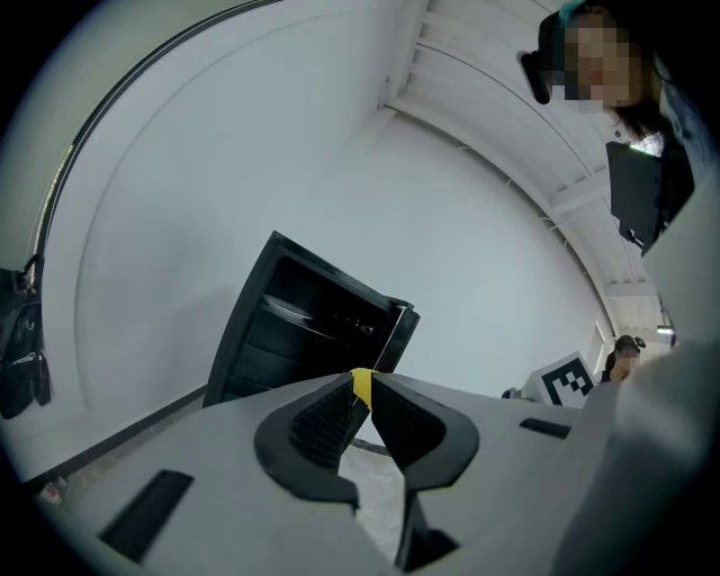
deeper of the spot at 401,150 and the spot at 240,181: The spot at 401,150
deeper of the spot at 394,341 and the spot at 465,369: The spot at 465,369
camera range to the spot at 487,334: 114.1 centimetres
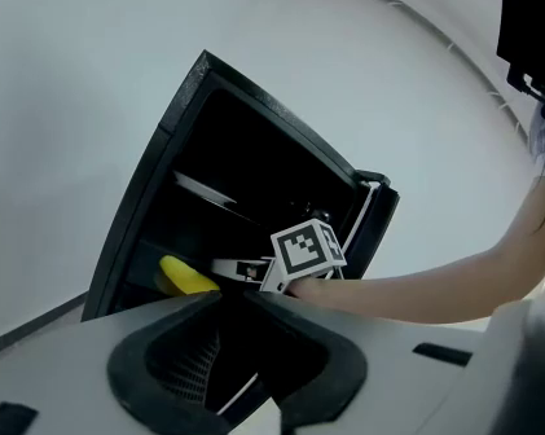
deeper of the spot at 328,152 and the spot at 311,67: The spot at 311,67
deeper of the spot at 277,13 and the spot at 157,130: The spot at 277,13
camera range to the spot at 124,359: 4.3 centimetres
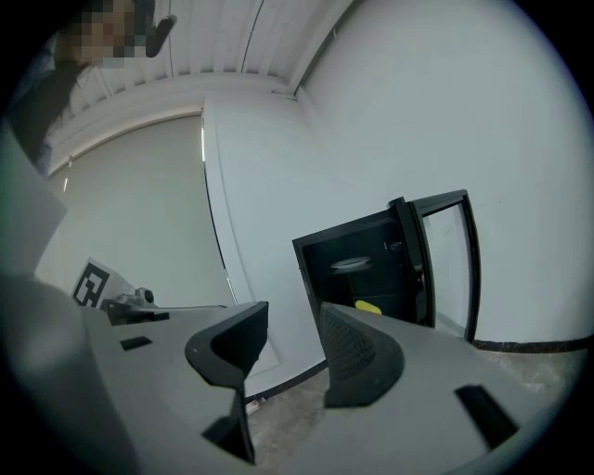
deeper of the spot at 399,241 and the spot at 303,246: The spot at 303,246
deeper of the spot at 324,131 and the spot at 217,252: The spot at 324,131
camera range to the spot at 292,130: 114.3 centimetres
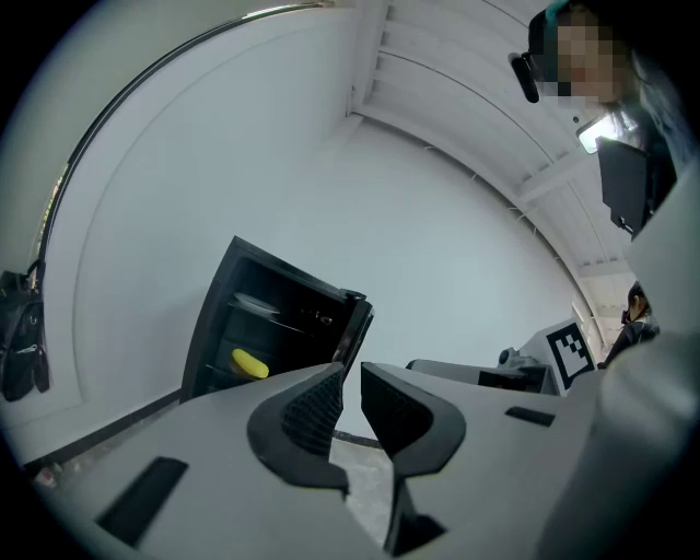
deeper of the spot at 490,382 and the spot at 447,337: The spot at 447,337
camera range to the spot at 370,148: 125.0 centimetres
